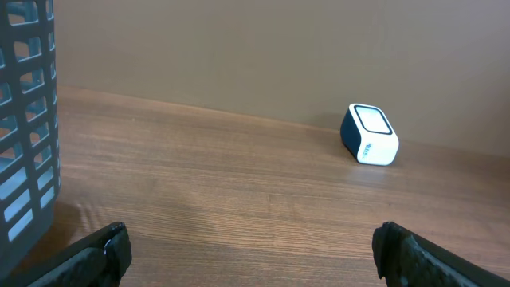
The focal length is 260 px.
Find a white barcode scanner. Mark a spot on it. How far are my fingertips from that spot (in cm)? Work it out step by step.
Where the fingertips would meet: at (252, 236), depth ≈ 9.5 cm
White barcode scanner: at (367, 132), depth ≈ 51.8 cm
Ahead = object depth - fingertip depth = 51.8 - 9.5 = 42.3 cm
Right of the fingertips ≈ 22.7 cm
Down from the fingertips ≈ -5.8 cm
Total distance = √(ahead² + right² + down²) = √(42.3² + 22.7² + (-5.8)²) = 48.4 cm
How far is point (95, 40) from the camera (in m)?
0.536
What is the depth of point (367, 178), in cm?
48.7
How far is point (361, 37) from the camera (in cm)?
55.3
